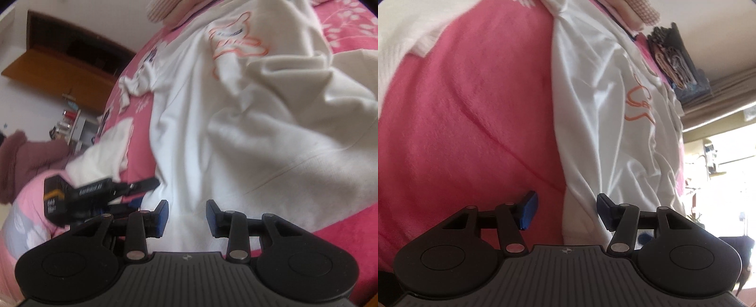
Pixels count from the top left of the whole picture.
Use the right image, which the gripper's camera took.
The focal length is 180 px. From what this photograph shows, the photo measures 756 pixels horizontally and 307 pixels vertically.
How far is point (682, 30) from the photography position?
3.193ft

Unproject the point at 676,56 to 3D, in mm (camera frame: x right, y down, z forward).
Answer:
(406, -370, 491)

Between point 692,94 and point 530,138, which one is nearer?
point 530,138

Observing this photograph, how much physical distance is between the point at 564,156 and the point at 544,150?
0.063ft

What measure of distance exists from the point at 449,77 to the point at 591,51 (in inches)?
8.48

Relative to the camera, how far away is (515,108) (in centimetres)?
15.0

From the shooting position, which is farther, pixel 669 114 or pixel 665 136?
pixel 669 114

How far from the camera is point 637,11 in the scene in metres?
0.373

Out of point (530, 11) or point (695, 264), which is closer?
point (695, 264)

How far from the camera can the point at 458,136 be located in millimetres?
114

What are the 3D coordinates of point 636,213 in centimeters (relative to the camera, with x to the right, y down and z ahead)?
(3.8, 3.2, 8.9)

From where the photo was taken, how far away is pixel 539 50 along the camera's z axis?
18.2 cm

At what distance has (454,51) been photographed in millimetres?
113

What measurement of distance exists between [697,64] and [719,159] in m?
1.091

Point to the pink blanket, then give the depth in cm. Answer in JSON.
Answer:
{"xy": [468, 113], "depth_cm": 12.0}

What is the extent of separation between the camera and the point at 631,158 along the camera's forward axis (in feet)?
0.837

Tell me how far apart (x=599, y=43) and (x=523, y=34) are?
6.39 inches

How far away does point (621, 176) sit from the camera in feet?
0.760
